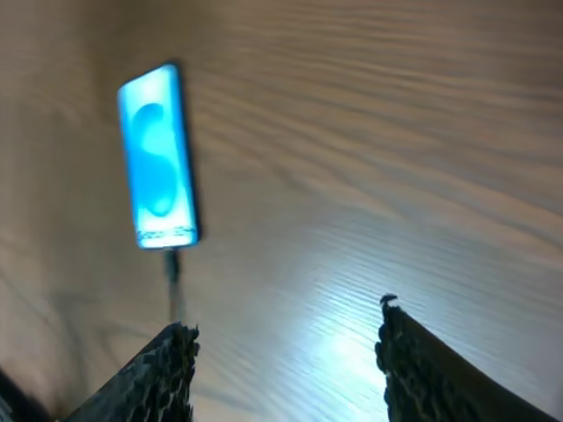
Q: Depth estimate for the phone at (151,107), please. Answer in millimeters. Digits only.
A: 333
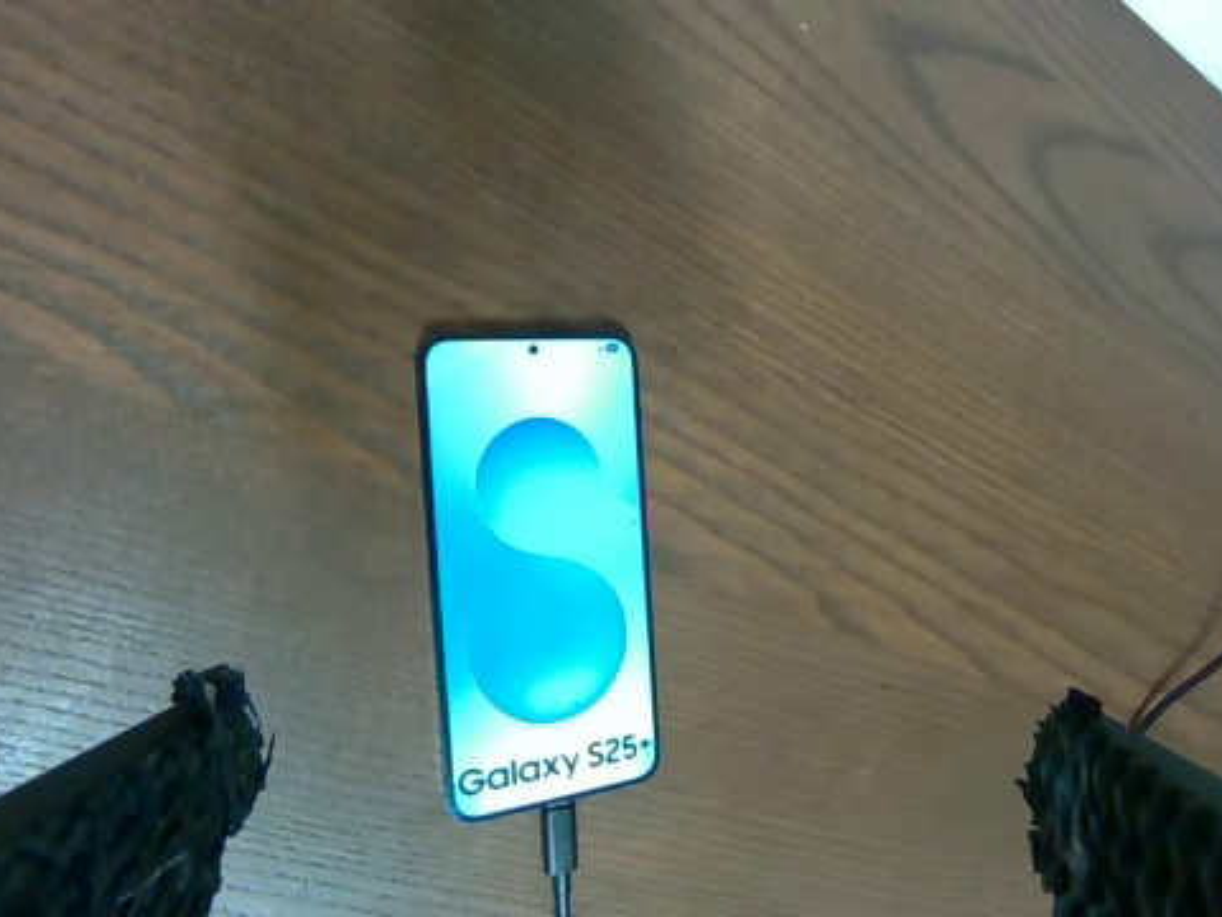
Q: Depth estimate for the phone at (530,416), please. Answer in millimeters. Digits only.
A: 273
